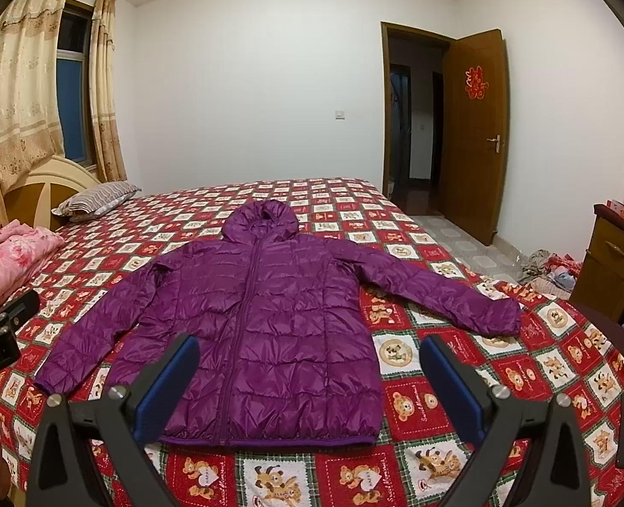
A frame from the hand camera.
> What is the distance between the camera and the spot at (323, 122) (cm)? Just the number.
208.1
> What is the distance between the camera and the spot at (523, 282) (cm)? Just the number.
129.8
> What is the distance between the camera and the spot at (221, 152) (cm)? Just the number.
208.8
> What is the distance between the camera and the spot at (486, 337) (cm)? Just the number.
36.4
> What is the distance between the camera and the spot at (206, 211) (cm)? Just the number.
104.5
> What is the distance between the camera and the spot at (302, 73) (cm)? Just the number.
185.1
